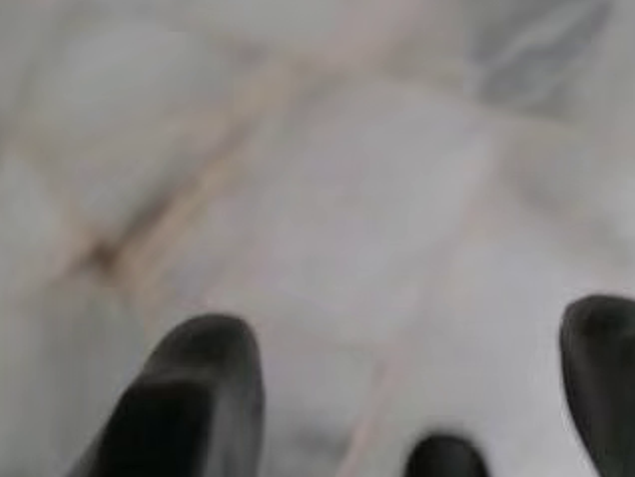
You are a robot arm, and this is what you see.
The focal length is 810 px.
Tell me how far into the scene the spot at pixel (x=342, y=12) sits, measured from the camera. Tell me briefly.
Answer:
73.4 cm.
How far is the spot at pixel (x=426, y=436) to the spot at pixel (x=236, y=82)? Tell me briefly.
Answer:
That's roughly 34.7 cm.
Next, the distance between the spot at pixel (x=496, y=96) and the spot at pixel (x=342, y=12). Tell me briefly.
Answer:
Roughly 16.2 cm in a straight line.
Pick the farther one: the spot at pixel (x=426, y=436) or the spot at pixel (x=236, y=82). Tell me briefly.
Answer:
My answer is the spot at pixel (x=236, y=82).
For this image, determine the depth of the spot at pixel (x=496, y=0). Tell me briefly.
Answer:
Approximately 71.8 cm.
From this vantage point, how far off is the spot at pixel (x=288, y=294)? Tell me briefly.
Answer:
The depth is 66.8 cm.
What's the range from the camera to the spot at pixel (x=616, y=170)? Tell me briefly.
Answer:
The depth is 65.8 cm.
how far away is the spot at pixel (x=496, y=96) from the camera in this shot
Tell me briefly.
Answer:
About 68.5 cm from the camera.
